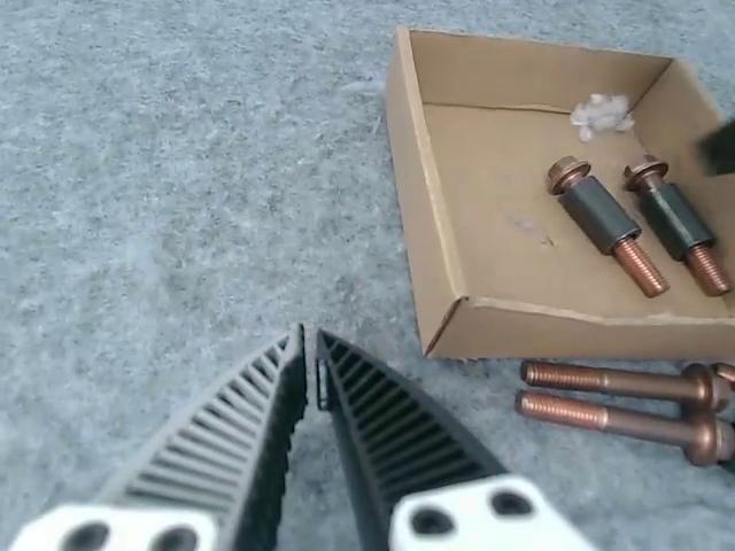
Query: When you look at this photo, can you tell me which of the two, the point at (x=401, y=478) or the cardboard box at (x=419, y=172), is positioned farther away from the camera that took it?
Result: cardboard box at (x=419, y=172)
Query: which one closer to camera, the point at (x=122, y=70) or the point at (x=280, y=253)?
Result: point at (x=280, y=253)
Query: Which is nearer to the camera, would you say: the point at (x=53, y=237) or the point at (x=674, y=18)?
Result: point at (x=53, y=237)
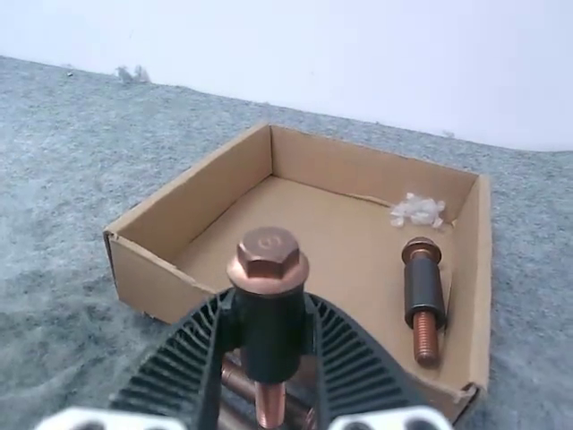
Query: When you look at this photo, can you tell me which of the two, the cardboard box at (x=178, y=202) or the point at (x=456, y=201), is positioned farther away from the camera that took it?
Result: point at (x=456, y=201)
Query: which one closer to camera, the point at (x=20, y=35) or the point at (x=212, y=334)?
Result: point at (x=212, y=334)
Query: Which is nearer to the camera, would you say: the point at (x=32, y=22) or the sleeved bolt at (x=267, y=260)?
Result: sleeved bolt at (x=267, y=260)
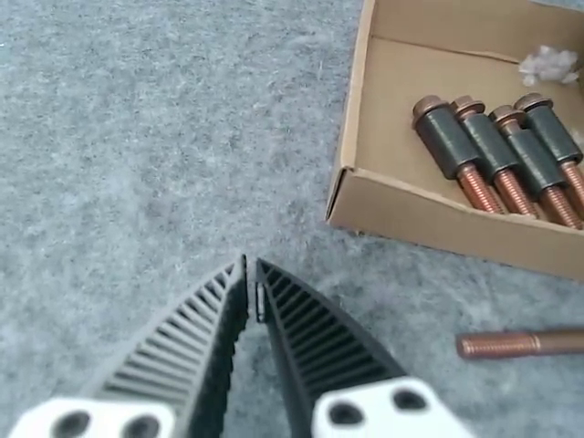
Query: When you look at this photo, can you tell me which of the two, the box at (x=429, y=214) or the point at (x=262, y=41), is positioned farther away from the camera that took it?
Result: point at (x=262, y=41)
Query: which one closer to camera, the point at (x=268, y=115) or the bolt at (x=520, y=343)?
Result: bolt at (x=520, y=343)
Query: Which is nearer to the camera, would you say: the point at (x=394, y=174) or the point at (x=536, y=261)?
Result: point at (x=536, y=261)
